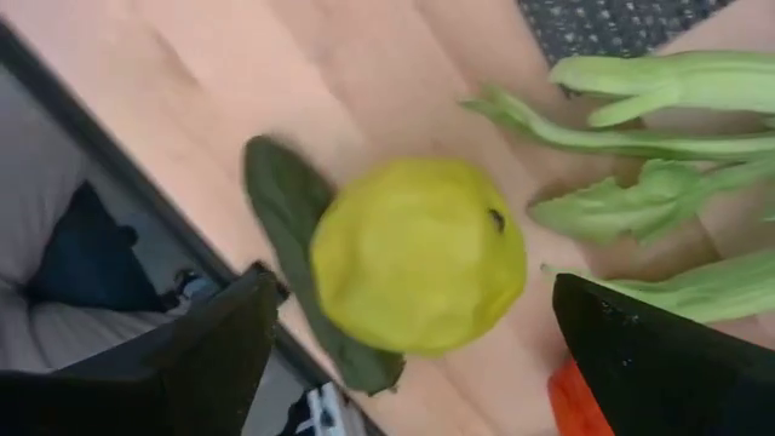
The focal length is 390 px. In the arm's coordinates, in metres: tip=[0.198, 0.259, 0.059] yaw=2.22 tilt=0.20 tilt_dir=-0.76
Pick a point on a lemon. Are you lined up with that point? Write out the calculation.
Lemon: pixel (418, 248)
Where the gripper would land: (427, 267)
Gap right in the image ≈ -0.004 m
Gap up in the image ≈ 0.005 m
Image right, in the arm's axes = (cos(yaw), sin(yaw)) = (cos(2.22), sin(2.22)) = (-0.605, 0.797)
Image up, in the arm's axes = (-sin(yaw), cos(yaw)) = (-0.797, -0.605)
Move = gap right × image right + gap up × image up = -0.004 × (-0.605, 0.797) + 0.005 × (-0.797, -0.605) = (-0.002, -0.006) m
Goal = tip + move = (0.198, 0.259) + (-0.002, -0.006) = (0.196, 0.253) m
Distance to move = √((-0.002)² + (-0.006)²) = 0.006 m
Lined up (within 0.02 m)? 0.006 < 0.02, so yes
